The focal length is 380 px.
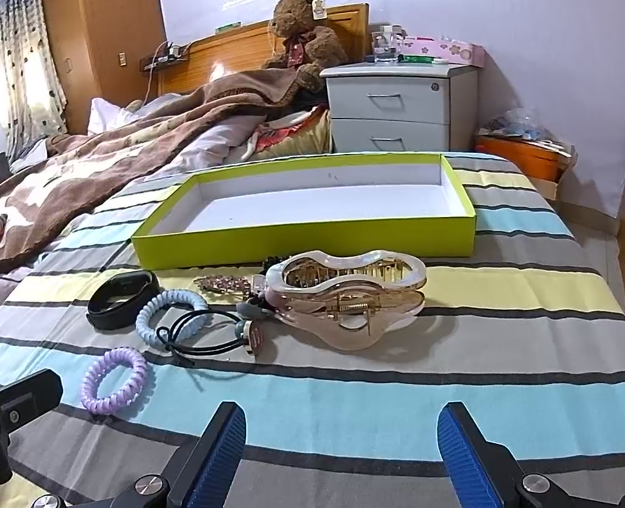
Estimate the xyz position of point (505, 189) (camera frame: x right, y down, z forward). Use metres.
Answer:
(0.204, -0.076, 0.364)

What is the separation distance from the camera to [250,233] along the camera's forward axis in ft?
0.905

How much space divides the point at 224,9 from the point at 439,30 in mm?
1204

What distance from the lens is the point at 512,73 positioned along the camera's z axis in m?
1.148

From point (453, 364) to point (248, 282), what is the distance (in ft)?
0.498

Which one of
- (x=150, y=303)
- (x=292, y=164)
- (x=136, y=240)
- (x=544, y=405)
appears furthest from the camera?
(x=292, y=164)

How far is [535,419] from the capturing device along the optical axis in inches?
5.64

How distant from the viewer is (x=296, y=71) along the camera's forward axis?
127.6 centimetres

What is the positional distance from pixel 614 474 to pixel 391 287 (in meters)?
0.151

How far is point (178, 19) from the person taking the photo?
194.3 centimetres

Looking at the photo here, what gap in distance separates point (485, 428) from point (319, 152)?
1.121m

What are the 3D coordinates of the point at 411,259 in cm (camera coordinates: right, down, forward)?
(5.8, 0.2, 21.8)

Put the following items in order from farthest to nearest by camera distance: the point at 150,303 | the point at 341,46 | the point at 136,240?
the point at 341,46
the point at 136,240
the point at 150,303

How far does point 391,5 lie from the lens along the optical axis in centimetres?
127.5

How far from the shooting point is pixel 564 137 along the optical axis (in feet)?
3.732

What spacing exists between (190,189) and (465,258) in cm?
30.1

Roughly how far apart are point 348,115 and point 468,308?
103.4 cm

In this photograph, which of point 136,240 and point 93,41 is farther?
point 93,41

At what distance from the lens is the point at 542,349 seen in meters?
0.178

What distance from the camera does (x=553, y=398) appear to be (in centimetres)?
15.0

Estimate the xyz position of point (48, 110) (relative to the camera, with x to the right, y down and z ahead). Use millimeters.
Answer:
(-1939, -1147, 2132)

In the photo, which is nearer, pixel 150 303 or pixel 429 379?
pixel 429 379

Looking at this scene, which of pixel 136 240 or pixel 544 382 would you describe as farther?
pixel 136 240
